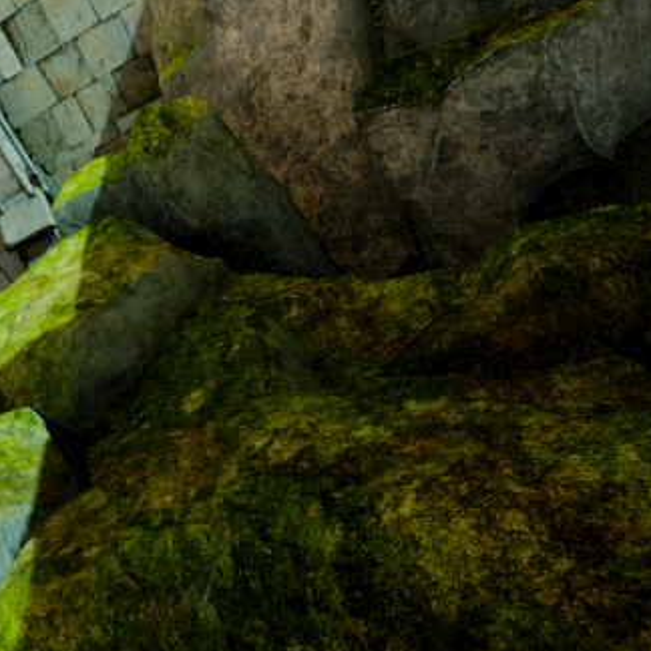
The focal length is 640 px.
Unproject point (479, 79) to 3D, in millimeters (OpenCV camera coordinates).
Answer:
(1329, -2177, 6764)

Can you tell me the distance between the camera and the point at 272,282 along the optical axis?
5877 mm

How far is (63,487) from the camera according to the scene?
142 inches

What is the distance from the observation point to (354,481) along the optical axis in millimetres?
2677

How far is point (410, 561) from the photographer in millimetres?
2223

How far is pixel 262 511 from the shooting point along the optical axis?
8.73 ft

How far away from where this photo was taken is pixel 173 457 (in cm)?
336

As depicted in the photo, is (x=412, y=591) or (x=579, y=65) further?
(x=579, y=65)

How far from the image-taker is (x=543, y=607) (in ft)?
6.38

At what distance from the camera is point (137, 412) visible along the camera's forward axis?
4550 mm

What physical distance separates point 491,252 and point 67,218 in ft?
14.8

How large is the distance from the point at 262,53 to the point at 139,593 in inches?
255

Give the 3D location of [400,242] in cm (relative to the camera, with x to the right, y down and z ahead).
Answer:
(81, -90, 807)

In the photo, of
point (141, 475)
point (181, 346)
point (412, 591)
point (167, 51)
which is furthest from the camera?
point (167, 51)

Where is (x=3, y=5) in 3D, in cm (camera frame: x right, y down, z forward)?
(-454, -438, 928)

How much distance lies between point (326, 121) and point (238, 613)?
20.6 ft

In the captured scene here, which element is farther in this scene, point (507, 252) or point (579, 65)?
point (579, 65)

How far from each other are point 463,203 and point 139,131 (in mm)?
3432

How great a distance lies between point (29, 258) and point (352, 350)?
6990mm

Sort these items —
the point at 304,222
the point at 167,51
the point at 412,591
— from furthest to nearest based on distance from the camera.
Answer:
the point at 167,51 → the point at 304,222 → the point at 412,591

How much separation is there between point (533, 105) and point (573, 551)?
552 cm

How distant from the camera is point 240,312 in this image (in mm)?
5145

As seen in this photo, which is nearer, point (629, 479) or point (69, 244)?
point (629, 479)
